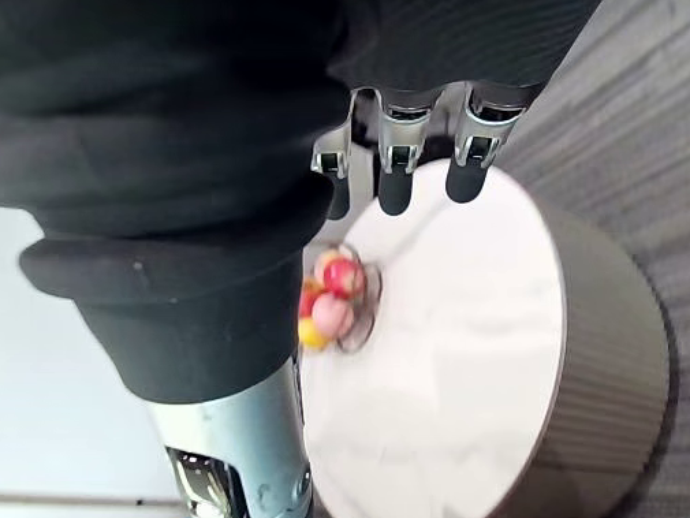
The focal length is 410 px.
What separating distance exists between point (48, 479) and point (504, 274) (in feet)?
2.30

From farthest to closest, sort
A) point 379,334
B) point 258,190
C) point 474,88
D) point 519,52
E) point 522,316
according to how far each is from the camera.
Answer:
point 379,334 → point 522,316 → point 474,88 → point 519,52 → point 258,190

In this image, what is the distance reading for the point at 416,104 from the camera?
13.4 cm

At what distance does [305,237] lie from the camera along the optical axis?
0.215ft

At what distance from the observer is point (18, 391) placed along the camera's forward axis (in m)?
0.61

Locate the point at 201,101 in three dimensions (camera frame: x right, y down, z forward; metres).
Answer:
(-0.016, -0.018, 0.048)

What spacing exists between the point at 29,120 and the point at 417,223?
558 millimetres

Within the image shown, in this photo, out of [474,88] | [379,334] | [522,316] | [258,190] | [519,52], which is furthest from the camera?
[379,334]

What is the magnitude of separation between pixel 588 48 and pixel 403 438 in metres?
0.78

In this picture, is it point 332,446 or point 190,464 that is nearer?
point 190,464

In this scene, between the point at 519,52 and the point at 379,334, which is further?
the point at 379,334

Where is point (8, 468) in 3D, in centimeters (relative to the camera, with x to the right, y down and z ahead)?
(-49.1, 30.5, 56.1)

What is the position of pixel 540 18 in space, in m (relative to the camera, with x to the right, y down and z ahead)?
(0.033, -0.040, 0.074)

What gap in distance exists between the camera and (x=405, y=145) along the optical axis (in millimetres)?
162

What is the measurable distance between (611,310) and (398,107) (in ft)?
1.42

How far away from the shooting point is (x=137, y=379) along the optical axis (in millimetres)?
65

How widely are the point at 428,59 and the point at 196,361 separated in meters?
0.07

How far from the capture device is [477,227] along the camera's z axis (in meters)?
0.49

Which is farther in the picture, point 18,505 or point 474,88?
point 18,505

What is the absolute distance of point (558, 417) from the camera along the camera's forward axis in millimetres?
377

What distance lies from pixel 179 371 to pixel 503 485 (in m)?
0.39

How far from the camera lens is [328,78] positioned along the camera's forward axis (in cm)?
6.0

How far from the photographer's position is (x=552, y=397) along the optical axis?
362 millimetres
